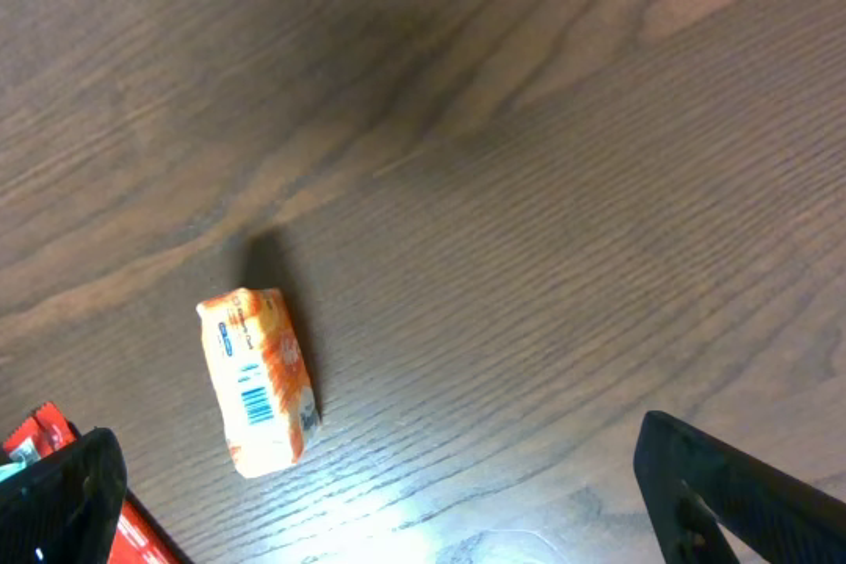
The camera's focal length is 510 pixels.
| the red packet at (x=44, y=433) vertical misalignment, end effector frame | down 114 mm |
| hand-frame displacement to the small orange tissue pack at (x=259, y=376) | left 45 mm, then down 50 mm, then forward 98 mm |
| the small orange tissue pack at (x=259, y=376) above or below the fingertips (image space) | above |
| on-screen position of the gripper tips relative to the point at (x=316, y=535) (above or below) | above |
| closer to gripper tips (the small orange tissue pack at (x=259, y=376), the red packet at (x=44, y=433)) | small orange tissue pack |
